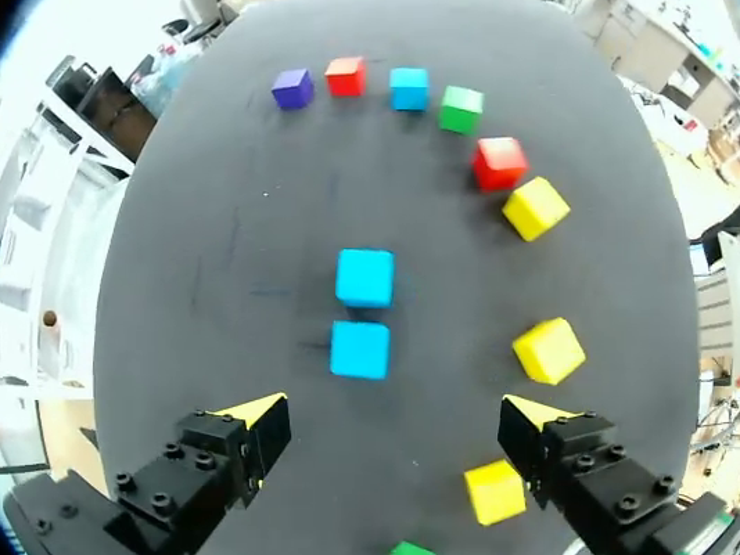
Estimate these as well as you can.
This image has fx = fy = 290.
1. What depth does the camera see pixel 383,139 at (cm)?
I'd say 23.4 cm.
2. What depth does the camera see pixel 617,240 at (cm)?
Looks like 18.7 cm.
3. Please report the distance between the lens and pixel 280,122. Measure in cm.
25.6 cm from the camera.
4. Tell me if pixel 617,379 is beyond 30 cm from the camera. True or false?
False
